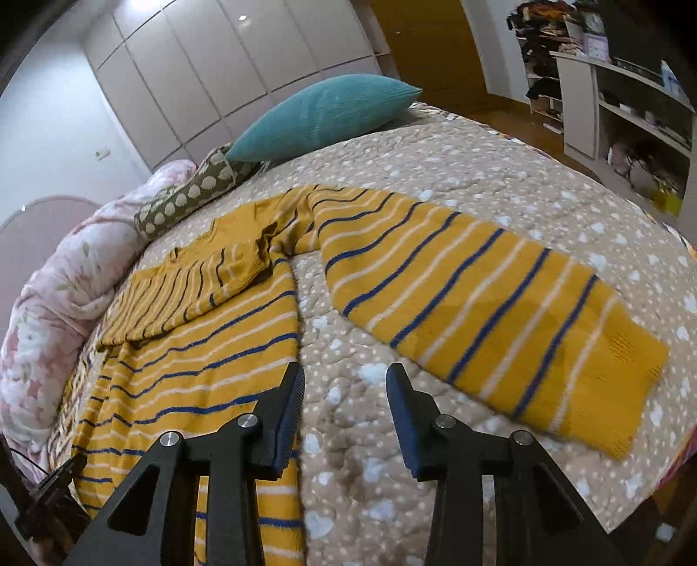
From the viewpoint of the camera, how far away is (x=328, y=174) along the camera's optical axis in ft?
1.346

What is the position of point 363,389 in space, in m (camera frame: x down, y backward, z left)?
(0.055, -0.157, -0.012)

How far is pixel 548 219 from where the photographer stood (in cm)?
17.8

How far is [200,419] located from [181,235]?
53.1 cm

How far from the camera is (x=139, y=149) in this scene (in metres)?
1.582

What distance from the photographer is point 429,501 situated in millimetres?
102

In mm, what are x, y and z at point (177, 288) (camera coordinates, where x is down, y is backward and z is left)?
(-16, -314, 226)

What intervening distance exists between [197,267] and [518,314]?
34.8cm

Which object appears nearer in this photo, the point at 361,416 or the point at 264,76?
the point at 361,416

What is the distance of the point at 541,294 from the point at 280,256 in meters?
0.223

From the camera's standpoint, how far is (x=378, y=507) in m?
0.109

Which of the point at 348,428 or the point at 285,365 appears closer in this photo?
the point at 348,428

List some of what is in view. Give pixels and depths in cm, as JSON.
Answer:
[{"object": "sweater", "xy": [196, 348], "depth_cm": 23.2}]

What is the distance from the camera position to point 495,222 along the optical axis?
0.200 m

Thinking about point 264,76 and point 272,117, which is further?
point 264,76

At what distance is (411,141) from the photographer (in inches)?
14.76

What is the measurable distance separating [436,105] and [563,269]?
2.962 meters

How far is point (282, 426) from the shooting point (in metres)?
0.076
